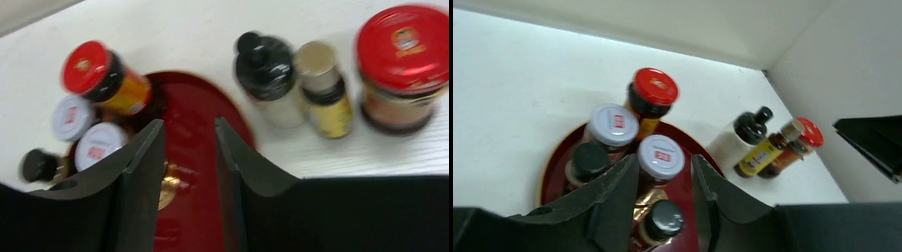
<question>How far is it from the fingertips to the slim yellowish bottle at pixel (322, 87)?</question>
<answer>The gap from the gripper tips to the slim yellowish bottle at pixel (322, 87) is around 4.8 in.</answer>
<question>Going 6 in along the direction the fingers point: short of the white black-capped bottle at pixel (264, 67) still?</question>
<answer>no</answer>
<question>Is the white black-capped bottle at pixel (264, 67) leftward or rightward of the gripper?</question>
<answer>Relative to the end effector, the white black-capped bottle at pixel (264, 67) falls on the right.</answer>
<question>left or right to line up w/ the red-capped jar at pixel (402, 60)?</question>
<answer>Relative to the gripper, the red-capped jar at pixel (402, 60) is on the right.</answer>
